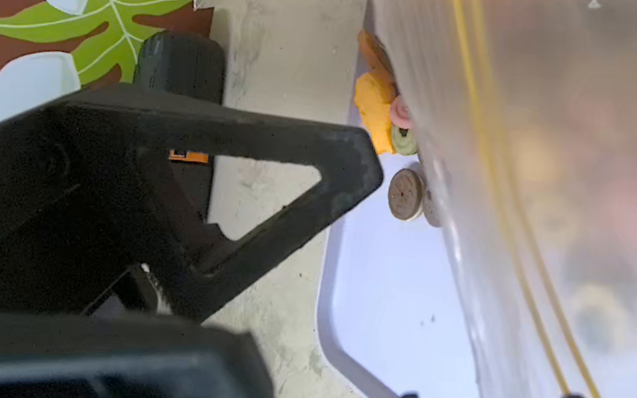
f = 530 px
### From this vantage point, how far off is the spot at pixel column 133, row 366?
about 7.8 centimeters

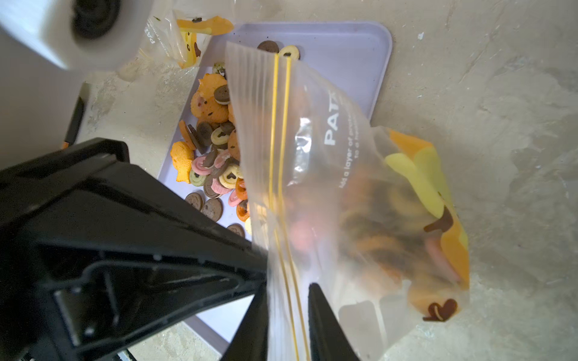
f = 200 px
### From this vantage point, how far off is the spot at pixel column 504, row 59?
about 18.8 centimeters

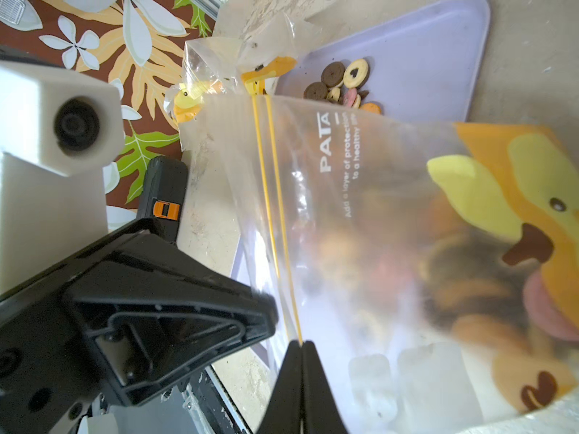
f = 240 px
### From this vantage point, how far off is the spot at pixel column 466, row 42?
about 19.8 centimeters

